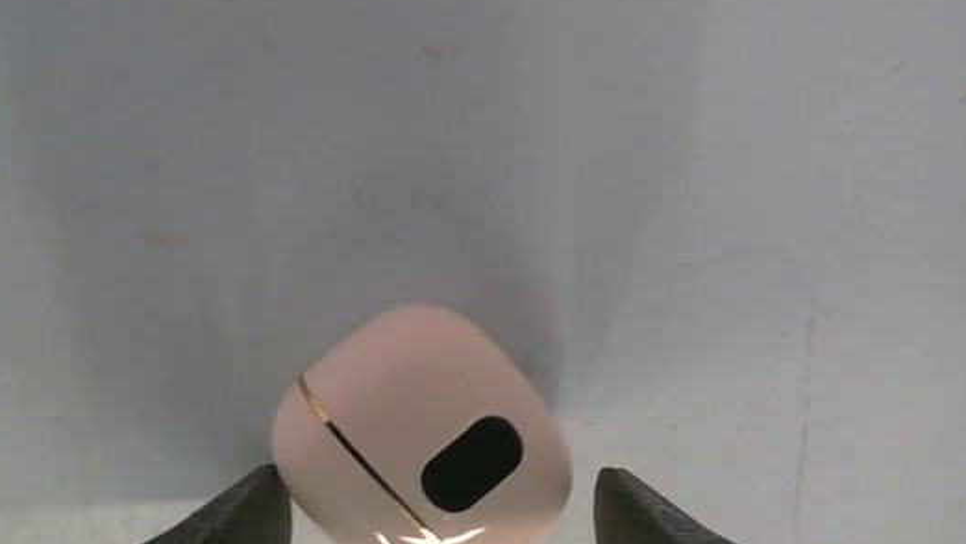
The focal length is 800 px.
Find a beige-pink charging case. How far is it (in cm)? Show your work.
Location: (421, 456)
Edges: (328, 534), (521, 375)
Size in pixels = √((521 - 328)² + (534 - 375)²) = 250 px
Real size ≈ 4.4 cm
Distance from the camera = focal length · real size / size in pixels = 800 · 4.4 / 250 = 14.1 cm
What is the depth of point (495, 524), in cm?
14.0
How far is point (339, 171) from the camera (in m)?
0.14
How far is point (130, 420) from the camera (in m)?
0.14
